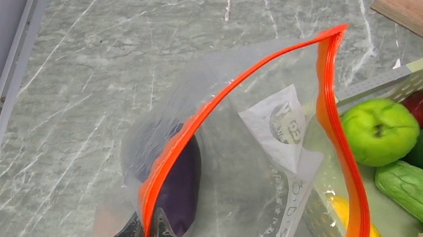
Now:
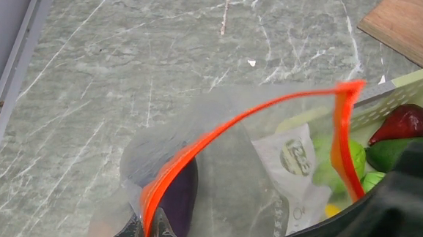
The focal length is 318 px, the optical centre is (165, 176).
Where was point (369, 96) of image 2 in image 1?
[382, 82]
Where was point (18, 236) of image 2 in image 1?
[22, 233]
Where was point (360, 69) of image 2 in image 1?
[373, 53]
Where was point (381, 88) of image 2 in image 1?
[395, 74]
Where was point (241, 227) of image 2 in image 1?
[246, 222]
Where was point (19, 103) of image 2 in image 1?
[20, 98]
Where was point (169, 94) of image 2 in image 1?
[172, 85]
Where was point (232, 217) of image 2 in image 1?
[237, 212]
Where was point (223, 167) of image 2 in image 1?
[227, 160]
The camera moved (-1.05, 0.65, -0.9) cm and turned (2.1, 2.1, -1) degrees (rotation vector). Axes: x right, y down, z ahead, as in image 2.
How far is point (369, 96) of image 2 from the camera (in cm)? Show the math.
Match in image 1: (382, 82)
Lens distortion: small
Corrected for the turn = (382, 82) rotated by (-2.1, -2.1, 1) degrees = (365, 100)
Shift in x = 365 − 369 = -4 px, too small to triangulate
Depth by eye ≈ 32.4 cm
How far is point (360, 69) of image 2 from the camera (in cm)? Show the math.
Match in image 1: (373, 53)
Lens distortion: small
Corrected for the turn = (373, 53) rotated by (-2.1, -2.1, 1) degrees = (356, 72)
Shift in x = 356 − 360 = -4 px, too small to triangulate
Depth by eye ≈ 43.5 cm
